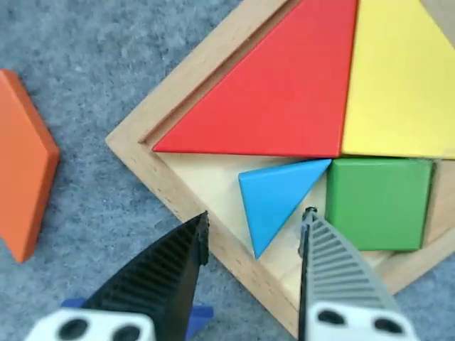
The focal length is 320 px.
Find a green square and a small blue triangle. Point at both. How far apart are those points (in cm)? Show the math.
Green square: at (377, 195), depth ≈ 11.6 cm
Small blue triangle: at (274, 191), depth ≈ 11.6 cm
Difference in the image plane ≈ 3.7 cm
Depth difference = 11.6 − 11.6 = 0.0 cm
Total distance = √(difference in the image plane² + depth difference²) = √(3.7² + 0.0²) = 3.7 cm
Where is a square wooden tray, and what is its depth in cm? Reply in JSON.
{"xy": [193, 184], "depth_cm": 12.6}
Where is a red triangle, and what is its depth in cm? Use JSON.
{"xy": [279, 104], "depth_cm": 11.0}
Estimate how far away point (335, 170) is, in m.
0.115
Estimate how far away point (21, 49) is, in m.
0.119
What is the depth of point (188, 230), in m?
0.111
